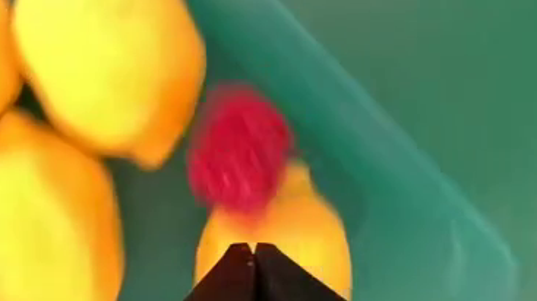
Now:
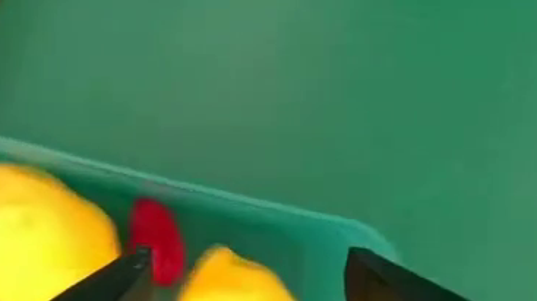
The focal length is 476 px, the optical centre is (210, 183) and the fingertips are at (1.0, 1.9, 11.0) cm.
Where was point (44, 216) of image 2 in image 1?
[142, 14]
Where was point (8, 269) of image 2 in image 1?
[69, 57]
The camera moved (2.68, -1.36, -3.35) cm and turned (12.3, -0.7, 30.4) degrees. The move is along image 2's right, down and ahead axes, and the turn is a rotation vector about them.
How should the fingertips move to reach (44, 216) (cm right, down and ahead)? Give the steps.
In image 1: (142, 14)
Lens distortion: small
Corrected for the turn = (142, 14) rotated by (-12.3, 0.7, -30.4) degrees = (103, 171)
Shift in x = 103 - 44 = 59 px
Pixels from centre = 103 - 210 = -107 px
Depth = (focal length * move right - pixels from centre * move ahead) / shift = (476 * 2.68 - (-107) * (-3.35)) / 59 = (1275.68 - 358.45) / 59 = 917.23 / 59 = 15.5 cm
Right of the camera = (x - centre x) * depth / focal length = (44 - 210) * 15.5 / 476 = -5.4 cm
Down from the camera = (y - centre y) * depth / focal length = (216 - 183) * 15.5 / 476 = 1.1 cm
From the fingertips = (right, down, depth) - fingertips = (-5.4, 1.1, 15.5) - (1.0, 1.9, 11.0) = (-6.4, -0.8, 4.5) cm
Between the fingers? no
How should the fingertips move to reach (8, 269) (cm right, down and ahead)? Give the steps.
In image 1: (69, 57)
Lens distortion: small
Corrected for the turn = (69, 57) rotated by (-12.3, 0.7, -30.4) degrees = (60, 242)
Shift in x = 60 - 8 = 52 px
Pixels from centre = 60 - 210 = -150 px
Depth = (focal length * move right - pixels from centre * move ahead) / shift = (476 * 2.68 - (-150) * (-3.35)) / 52 = (1275.68 - 502.5) / 52 = 773.18 / 52 = 14.9 cm
Right of the camera = (x - centre x) * depth / focal length = (8 - 210) * 14.9 / 476 = -6.3 cm
Down from the camera = (y - centre y) * depth / focal length = (269 - 183) * 14.9 / 476 = 2.7 cm
From the fingertips = (right, down, depth) - fingertips = (-6.3, 2.7, 14.9) - (1.0, 1.9, 11.0) = (-7.3, 0.8, 3.9) cm
Between the fingers? no
